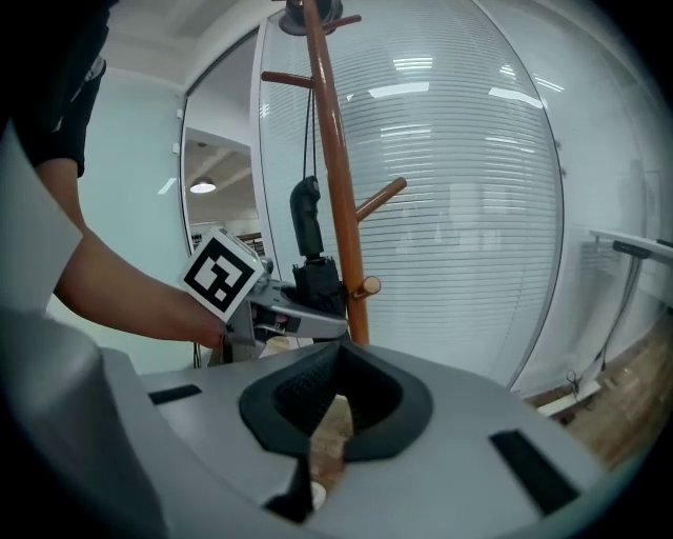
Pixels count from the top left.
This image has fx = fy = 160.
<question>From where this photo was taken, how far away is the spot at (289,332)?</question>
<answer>0.162 meters.</answer>
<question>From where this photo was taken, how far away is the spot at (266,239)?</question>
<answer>0.583 meters.</answer>
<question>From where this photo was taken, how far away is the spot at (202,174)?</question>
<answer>3.129 meters.</answer>
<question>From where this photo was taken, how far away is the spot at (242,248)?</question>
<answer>0.128 meters.</answer>
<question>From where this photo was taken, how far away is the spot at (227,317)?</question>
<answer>0.122 meters.</answer>
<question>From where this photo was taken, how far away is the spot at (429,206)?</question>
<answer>0.412 meters.</answer>
